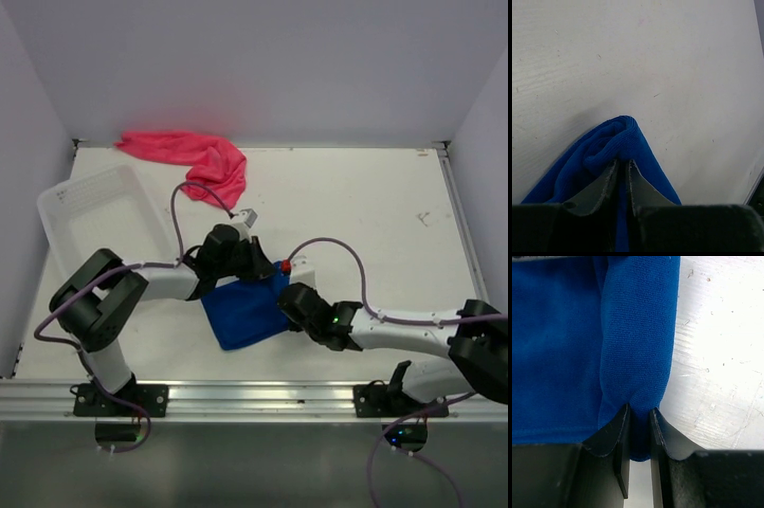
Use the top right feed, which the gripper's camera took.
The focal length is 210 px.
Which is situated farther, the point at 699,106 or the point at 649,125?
the point at 699,106

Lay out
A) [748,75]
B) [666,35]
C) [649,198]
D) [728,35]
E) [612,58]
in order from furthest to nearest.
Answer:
[748,75], [728,35], [666,35], [612,58], [649,198]

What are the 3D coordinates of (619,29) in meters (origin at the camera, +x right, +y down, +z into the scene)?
(-0.019, -0.098, 0.208)

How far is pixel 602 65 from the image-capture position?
0.635 feet

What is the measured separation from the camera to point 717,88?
0.339 metres

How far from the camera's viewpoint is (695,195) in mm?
290

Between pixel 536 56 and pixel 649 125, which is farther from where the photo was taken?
pixel 649 125

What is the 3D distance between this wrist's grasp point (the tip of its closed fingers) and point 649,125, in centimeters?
9.3

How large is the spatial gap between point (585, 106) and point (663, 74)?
0.374ft

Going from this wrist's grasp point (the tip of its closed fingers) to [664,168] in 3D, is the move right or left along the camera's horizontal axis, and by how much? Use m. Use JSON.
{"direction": "right", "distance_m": 0.042}

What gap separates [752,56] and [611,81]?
38.5 centimetres

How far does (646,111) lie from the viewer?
23.0 centimetres

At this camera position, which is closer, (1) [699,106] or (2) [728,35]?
(1) [699,106]

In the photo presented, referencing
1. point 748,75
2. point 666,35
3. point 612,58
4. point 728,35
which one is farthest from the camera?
point 748,75

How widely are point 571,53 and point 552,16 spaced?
0.031 m

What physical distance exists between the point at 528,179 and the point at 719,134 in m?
0.291

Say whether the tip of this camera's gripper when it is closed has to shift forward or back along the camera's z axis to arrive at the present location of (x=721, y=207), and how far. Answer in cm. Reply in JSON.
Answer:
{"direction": "back", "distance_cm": 11.4}

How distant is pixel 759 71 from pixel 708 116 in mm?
259

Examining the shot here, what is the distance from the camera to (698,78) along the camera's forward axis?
0.302m

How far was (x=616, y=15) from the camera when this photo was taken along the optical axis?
0.206 m

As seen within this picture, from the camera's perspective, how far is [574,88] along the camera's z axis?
0.175 metres

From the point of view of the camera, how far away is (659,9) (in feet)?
0.819

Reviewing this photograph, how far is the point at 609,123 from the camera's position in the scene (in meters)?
0.169

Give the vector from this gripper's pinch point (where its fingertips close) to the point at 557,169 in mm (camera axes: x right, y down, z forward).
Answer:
(-53, 8, 10)

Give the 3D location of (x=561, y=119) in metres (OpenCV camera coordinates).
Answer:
(-0.063, -0.006, 0.167)

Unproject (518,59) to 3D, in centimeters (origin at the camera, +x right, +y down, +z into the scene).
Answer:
(-8.7, -4.8, 14.6)

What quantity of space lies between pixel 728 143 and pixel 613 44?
267 millimetres
